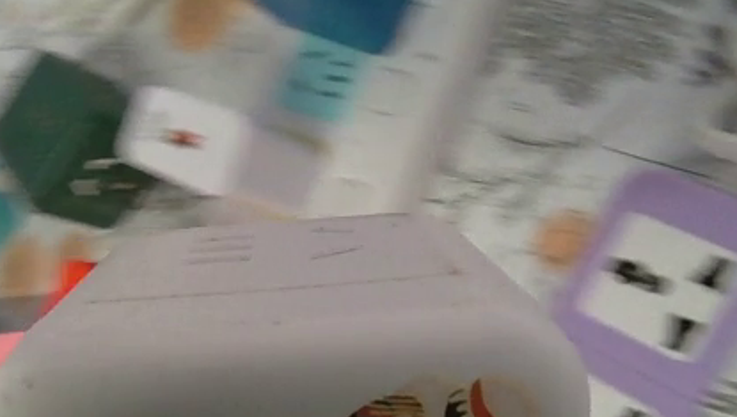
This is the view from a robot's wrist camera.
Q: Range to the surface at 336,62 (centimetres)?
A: roughly 29.5 cm
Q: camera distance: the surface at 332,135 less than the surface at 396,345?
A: no
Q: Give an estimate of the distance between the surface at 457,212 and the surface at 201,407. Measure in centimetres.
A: roughly 23.3 cm
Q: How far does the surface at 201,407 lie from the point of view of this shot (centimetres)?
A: roughly 6.5 cm
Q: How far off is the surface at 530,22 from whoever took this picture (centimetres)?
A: roughly 29.7 cm
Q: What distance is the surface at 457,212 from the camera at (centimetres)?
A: roughly 29.2 cm
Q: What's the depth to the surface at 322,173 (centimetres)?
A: roughly 28.7 cm
